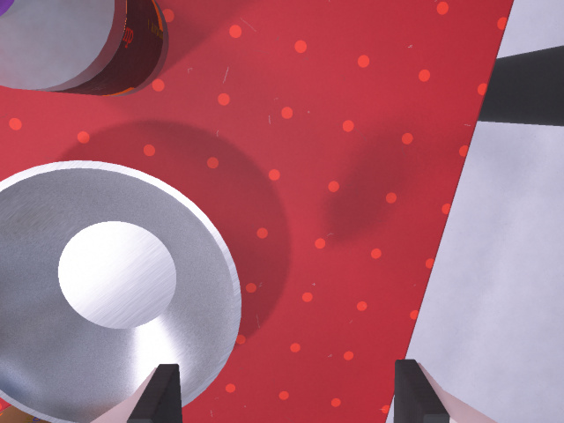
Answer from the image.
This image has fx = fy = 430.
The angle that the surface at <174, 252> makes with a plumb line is 52°.
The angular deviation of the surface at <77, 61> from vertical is 33°.
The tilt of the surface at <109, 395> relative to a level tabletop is 49°.
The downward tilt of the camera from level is 76°.
